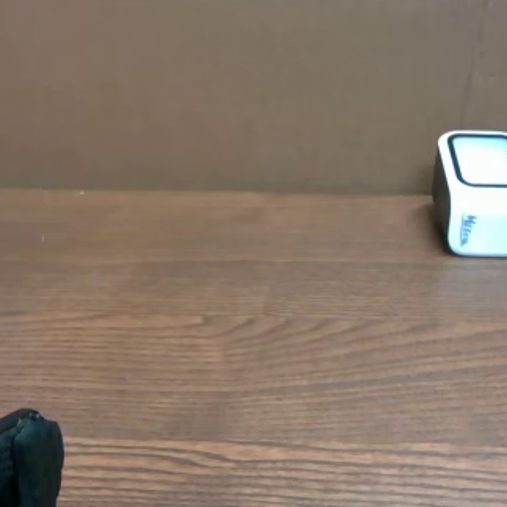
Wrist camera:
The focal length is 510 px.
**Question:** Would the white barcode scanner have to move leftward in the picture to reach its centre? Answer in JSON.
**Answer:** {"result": "yes"}

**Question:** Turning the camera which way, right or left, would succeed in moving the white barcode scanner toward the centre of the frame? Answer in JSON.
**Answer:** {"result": "right"}

